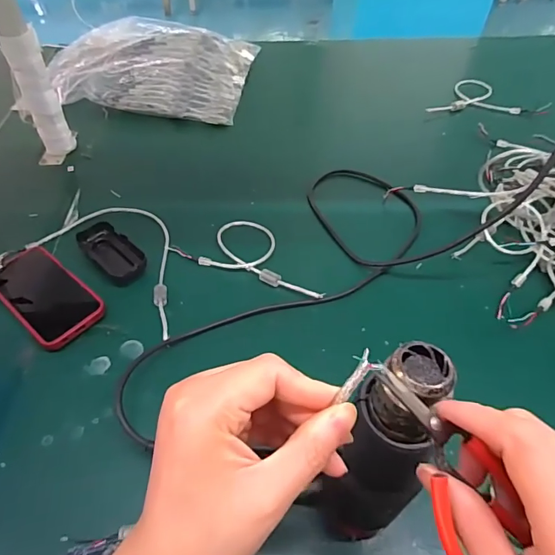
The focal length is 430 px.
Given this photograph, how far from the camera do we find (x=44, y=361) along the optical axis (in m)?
0.47

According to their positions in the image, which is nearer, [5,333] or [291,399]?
[291,399]

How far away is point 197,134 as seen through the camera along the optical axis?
76.9 cm

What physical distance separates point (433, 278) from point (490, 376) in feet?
0.47

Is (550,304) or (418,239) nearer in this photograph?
(550,304)

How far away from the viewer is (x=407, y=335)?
1.663 feet

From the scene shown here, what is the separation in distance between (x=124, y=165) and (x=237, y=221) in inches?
9.56

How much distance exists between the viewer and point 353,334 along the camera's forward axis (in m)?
0.51

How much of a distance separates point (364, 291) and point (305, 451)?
382 millimetres

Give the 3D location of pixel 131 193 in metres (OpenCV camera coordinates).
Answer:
(-0.229, -0.131, 0.657)

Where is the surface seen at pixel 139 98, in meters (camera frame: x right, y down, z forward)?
(-0.265, -0.341, 0.794)

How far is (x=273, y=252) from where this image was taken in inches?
23.14

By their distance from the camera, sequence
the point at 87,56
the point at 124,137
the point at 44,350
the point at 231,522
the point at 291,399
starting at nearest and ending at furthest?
the point at 231,522 → the point at 291,399 → the point at 44,350 → the point at 124,137 → the point at 87,56

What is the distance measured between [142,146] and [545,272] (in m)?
0.64

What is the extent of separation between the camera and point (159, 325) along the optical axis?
19.73 inches

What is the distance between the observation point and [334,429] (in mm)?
194

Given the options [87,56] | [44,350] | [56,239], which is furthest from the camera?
[87,56]

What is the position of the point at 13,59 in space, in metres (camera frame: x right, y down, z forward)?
(-0.392, -0.324, 0.603)

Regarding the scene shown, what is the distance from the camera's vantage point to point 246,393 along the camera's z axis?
183 mm

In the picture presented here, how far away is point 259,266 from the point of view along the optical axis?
56.5 centimetres

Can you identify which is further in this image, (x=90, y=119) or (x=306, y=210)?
(x=90, y=119)

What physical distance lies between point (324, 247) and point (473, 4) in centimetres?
144.8

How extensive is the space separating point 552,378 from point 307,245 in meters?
0.31
